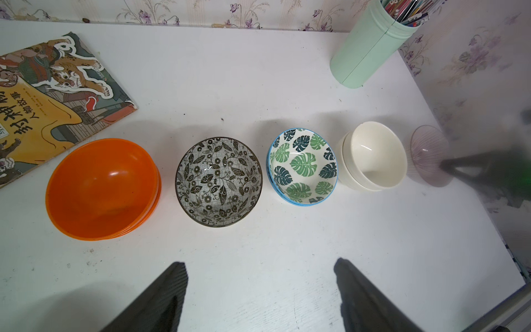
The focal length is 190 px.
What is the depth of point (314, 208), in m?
0.356
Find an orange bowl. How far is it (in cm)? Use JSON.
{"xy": [104, 184], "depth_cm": 25.4}
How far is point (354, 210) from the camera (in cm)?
37.5
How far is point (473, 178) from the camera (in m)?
0.324
